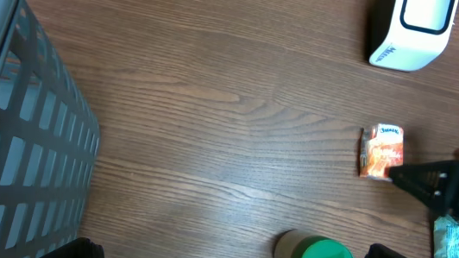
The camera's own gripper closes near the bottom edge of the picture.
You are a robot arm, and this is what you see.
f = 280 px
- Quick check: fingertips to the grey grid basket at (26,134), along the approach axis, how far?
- 7.3 cm.
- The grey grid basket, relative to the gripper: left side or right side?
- Left.
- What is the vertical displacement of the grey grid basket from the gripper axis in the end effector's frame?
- Up by 1.5 cm.
